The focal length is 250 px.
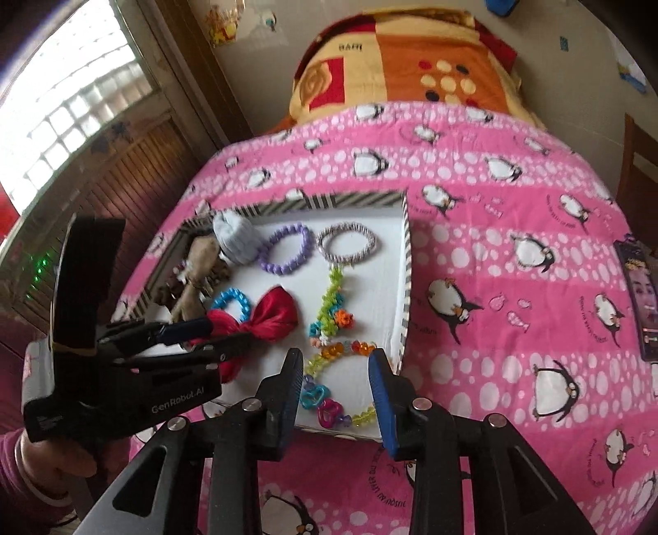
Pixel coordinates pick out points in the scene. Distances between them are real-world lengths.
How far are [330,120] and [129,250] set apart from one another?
536 mm

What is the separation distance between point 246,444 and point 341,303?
169 millimetres

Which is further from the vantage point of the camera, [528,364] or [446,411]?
[528,364]

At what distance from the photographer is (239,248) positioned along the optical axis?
26.3 cm

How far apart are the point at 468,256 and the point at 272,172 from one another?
0.334m

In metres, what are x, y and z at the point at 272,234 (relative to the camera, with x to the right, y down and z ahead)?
(-0.072, -0.070, 0.297)

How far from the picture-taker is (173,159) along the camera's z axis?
53.2 centimetres

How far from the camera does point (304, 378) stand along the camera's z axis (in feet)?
0.640

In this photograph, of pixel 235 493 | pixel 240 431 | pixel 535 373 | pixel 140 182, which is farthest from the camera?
pixel 140 182

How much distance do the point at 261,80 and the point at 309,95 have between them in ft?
1.023

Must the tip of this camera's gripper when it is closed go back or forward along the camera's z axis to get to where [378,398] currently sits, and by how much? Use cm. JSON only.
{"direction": "back", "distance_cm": 3.3}

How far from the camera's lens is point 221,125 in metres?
0.621

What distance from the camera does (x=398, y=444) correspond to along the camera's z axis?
0.066m

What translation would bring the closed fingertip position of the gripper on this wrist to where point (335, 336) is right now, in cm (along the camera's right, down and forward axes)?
(0.2, 0.1, 8.1)

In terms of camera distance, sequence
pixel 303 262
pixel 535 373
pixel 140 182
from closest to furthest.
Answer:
pixel 535 373 < pixel 303 262 < pixel 140 182

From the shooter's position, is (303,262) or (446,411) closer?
(446,411)

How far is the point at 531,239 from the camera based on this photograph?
20.6 centimetres

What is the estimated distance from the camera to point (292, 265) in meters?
0.261

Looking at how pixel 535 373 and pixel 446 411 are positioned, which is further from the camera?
pixel 535 373

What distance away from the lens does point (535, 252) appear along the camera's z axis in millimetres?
197

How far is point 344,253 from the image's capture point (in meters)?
0.257

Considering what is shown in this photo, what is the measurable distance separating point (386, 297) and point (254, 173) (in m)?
0.345

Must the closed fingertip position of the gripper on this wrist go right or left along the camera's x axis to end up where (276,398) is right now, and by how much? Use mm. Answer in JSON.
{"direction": "left", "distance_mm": 21}

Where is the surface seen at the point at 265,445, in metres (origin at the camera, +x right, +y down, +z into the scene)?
(-0.020, 0.047, 0.066)

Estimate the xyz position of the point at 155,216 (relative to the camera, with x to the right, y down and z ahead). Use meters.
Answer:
(-0.459, -0.197, 0.526)

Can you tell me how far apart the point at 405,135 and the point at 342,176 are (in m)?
0.125

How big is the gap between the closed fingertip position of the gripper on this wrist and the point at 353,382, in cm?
6.8
